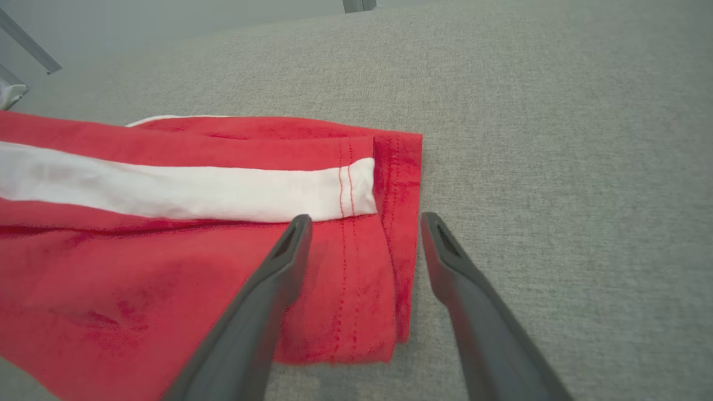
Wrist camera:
1. what's the gap in depth from the spot at pixel (x=619, y=31) to the spot at pixel (x=318, y=27)
roughly 88mm
2. what's the gap in depth from the spot at pixel (x=267, y=325) to the spot at pixel (x=626, y=88)
roughly 100mm
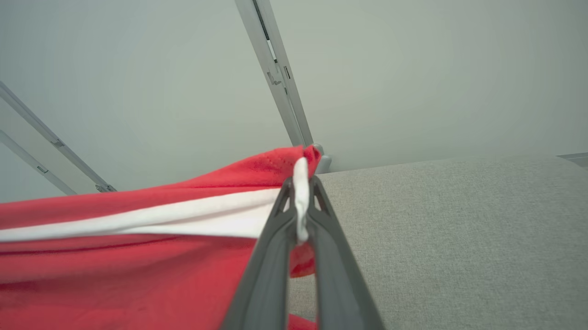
3. what's the gap in depth from the spot at pixel (x=399, y=81) to the spot at pixel (x=97, y=146)
roughly 337mm
4. what's the gap in depth from the spot at pixel (x=355, y=165) to the spot at pixel (x=65, y=169)
roughly 190mm
